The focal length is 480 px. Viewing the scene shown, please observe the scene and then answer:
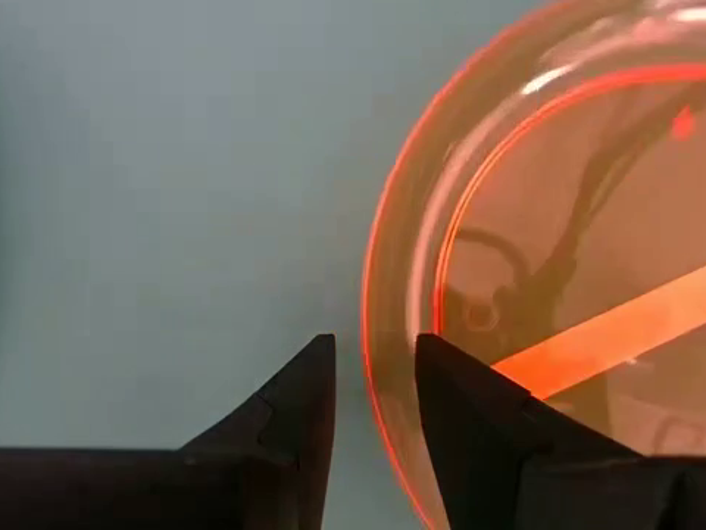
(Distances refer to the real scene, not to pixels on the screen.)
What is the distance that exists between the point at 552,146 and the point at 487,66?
2.6cm

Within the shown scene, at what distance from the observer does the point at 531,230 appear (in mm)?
119

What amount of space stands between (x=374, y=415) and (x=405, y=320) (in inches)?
1.00

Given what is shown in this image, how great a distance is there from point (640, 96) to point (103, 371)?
152 mm

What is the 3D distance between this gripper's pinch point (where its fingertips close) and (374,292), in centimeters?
1.7

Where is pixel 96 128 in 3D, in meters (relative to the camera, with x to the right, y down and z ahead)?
(-0.068, -0.036, 0.123)

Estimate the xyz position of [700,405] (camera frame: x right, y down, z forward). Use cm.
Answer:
(8.4, 3.4, 11.8)

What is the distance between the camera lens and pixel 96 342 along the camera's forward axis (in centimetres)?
11.9

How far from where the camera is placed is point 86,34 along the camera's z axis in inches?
4.91

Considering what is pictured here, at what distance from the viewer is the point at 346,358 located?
0.396 ft

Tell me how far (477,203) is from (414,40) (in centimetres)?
4.7

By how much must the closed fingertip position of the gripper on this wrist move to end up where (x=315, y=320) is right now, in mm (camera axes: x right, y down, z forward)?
(-14, -6, 11)

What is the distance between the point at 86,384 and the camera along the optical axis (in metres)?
0.118

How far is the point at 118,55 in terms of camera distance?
0.125 metres

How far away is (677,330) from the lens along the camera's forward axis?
4.68 inches

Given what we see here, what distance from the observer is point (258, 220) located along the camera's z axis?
0.402ft

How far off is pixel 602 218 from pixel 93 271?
5.09 inches

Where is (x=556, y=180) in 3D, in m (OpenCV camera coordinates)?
(0.050, -0.021, 0.120)

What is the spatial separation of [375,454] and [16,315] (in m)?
0.099

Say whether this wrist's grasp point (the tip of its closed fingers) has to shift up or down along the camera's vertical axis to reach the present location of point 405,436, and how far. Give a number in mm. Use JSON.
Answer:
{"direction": "down", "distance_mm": 22}

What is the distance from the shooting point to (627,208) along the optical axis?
120 mm

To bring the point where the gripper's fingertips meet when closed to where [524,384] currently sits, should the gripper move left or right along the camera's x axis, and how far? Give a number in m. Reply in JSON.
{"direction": "right", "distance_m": 0.037}
